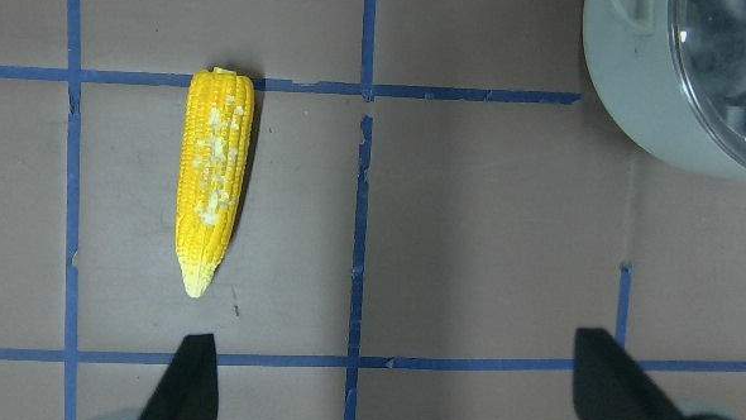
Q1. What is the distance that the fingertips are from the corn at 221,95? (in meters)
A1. 0.315

